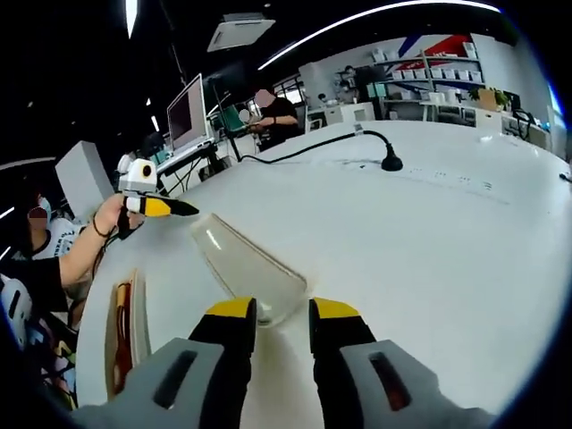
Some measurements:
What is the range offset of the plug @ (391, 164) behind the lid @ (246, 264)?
Roughly 7.4 centimetres farther from the camera.
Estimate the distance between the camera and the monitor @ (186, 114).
Estimated at 57.0 centimetres.
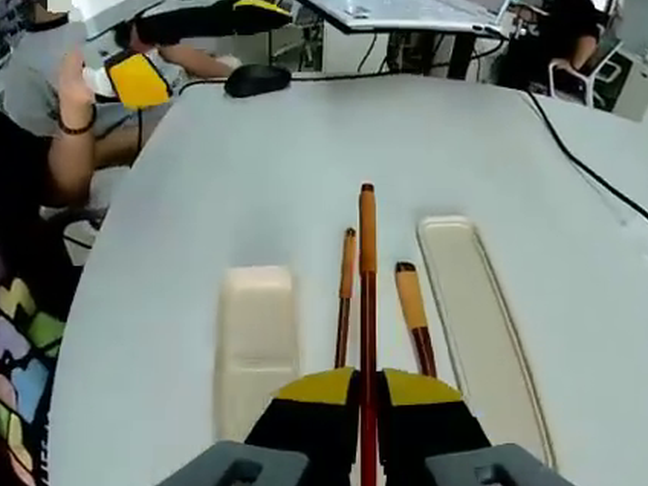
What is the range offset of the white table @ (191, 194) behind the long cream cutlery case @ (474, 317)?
Roughly 8.1 centimetres farther from the camera.
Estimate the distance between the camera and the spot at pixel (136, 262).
Estimated at 24.4 centimetres.
